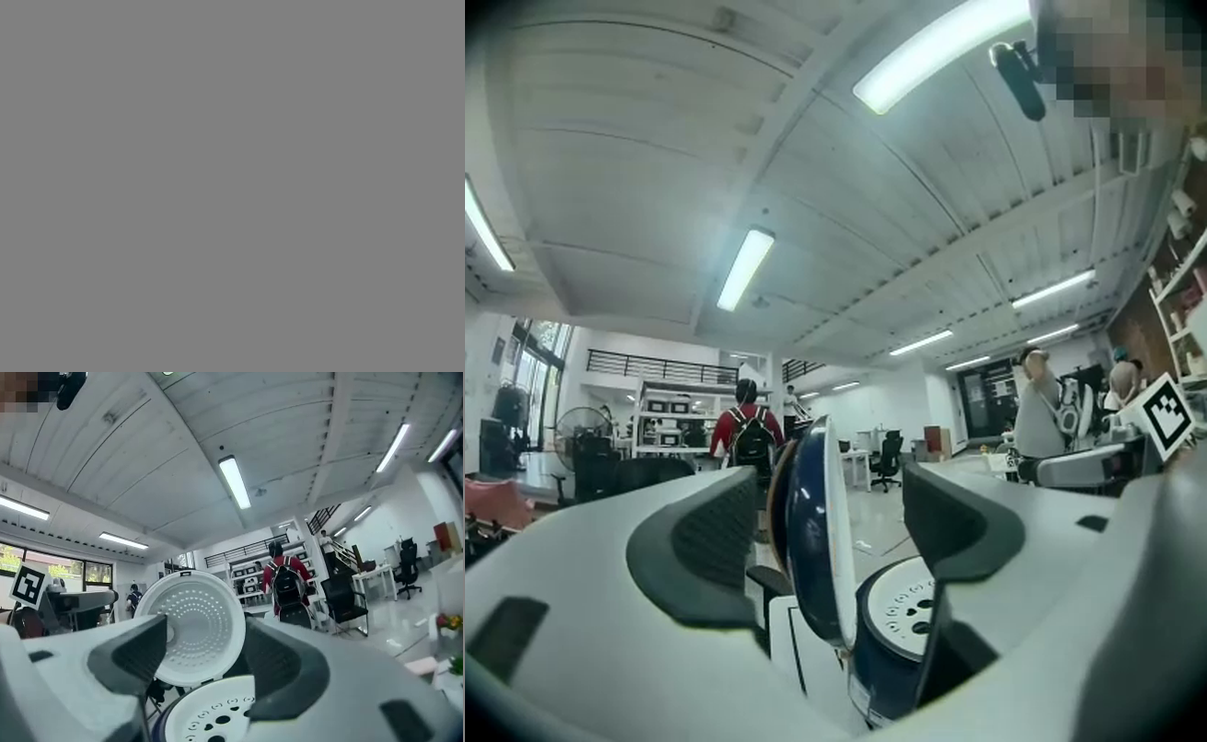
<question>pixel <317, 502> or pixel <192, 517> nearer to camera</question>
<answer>pixel <192, 517></answer>
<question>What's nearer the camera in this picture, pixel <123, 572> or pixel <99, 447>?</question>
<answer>pixel <99, 447></answer>
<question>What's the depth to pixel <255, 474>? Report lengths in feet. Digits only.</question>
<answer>7.0</answer>
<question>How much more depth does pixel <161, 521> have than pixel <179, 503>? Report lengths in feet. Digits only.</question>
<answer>1.3</answer>
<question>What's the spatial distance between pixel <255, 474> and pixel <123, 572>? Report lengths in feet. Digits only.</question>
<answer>14.8</answer>
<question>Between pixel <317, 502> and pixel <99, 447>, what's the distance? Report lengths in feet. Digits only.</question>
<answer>14.6</answer>
